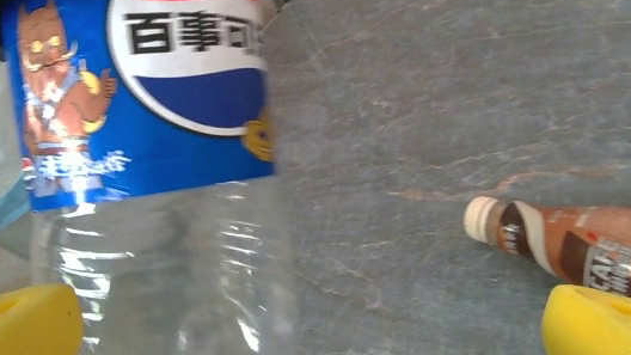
Q1. Does the brown bottle at column 593, row 252 lie on the left-hand or right-hand side of the gripper?
A1. Right.

Q2. Distance the end effector must still advance to draw even with the brown bottle at column 593, row 252? A rough figure will do.
A2. Roughly 0.13 meters.

